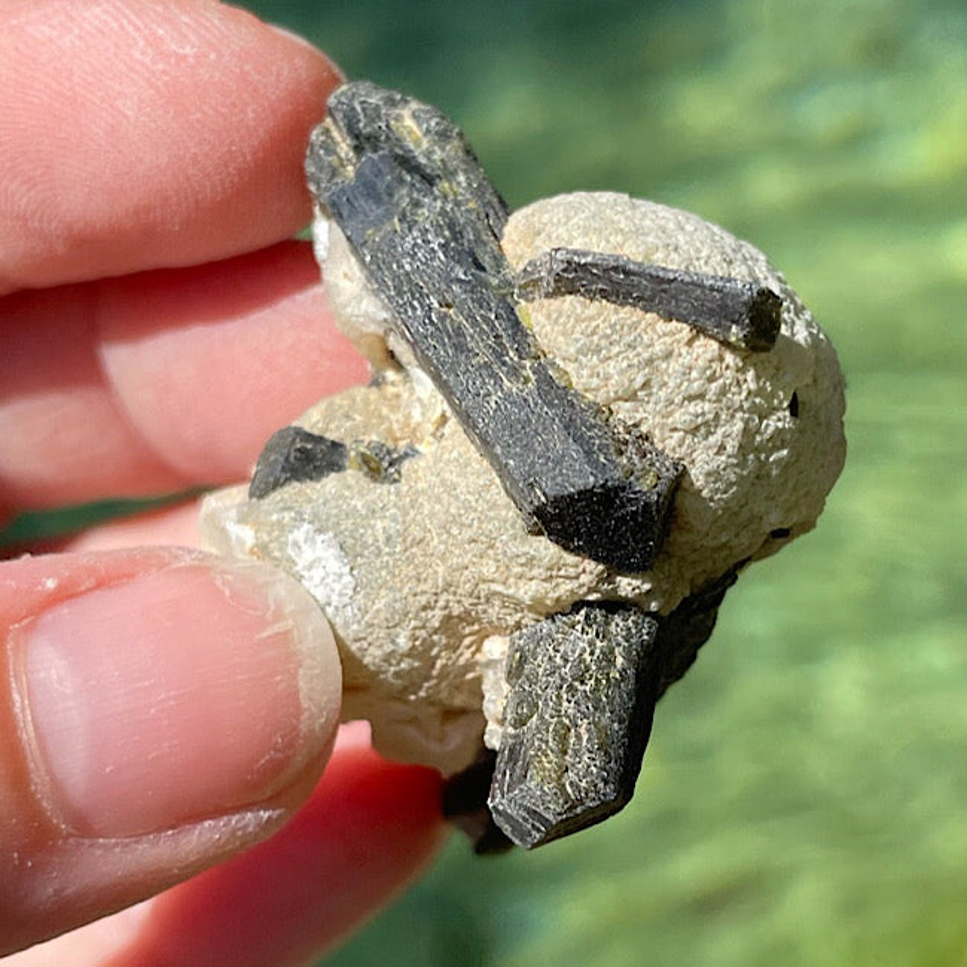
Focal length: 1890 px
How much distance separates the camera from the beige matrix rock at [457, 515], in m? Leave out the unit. 0.093
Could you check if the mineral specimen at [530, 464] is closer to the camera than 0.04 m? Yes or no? no
